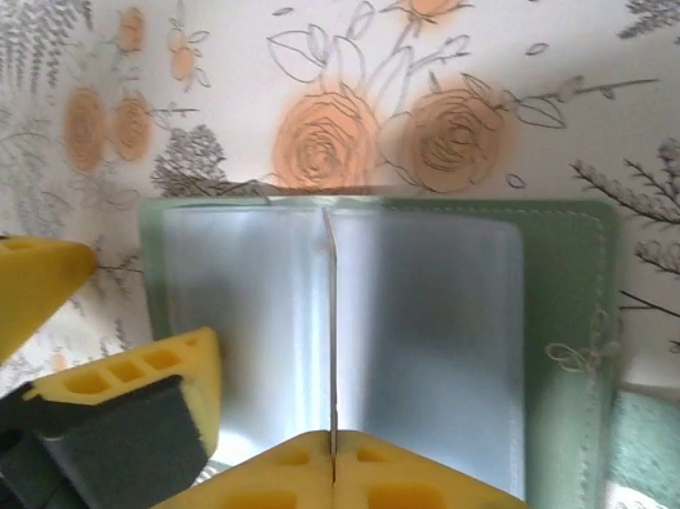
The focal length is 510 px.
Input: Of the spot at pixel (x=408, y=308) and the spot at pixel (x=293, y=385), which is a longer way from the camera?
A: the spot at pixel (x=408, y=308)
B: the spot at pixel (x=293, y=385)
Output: B: the spot at pixel (x=293, y=385)
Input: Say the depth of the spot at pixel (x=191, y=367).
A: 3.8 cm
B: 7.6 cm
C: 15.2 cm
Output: C: 15.2 cm
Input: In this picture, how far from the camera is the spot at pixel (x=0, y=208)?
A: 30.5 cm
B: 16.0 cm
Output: A: 30.5 cm
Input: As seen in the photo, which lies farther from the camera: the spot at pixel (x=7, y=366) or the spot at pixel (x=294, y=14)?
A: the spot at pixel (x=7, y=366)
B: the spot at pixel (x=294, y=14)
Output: A: the spot at pixel (x=7, y=366)
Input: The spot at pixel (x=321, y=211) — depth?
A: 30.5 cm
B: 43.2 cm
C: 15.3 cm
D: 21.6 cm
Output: C: 15.3 cm
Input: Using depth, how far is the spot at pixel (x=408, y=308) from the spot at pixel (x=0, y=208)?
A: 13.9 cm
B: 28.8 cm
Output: B: 28.8 cm
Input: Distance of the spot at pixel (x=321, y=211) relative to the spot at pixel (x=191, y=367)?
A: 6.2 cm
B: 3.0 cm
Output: A: 6.2 cm
